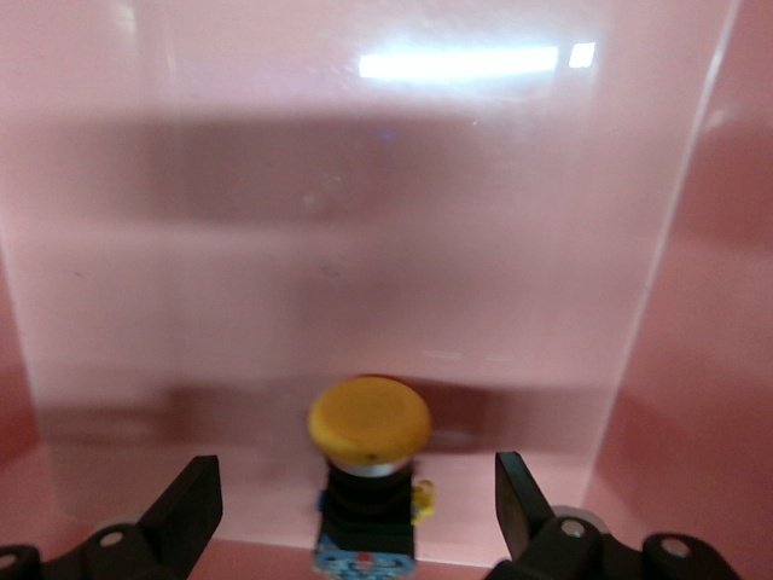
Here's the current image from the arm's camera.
**Relative to my fingertips, how far to the side is the tray at <364, 219> (mm)?**
Right 3 millimetres

**What's the planar correction from the current tool axis to the button at <367, 424> (mm)?**
Right 4 millimetres and up 18 millimetres

**up or down in the picture so the gripper points at the tray at <364, 219>**
Up

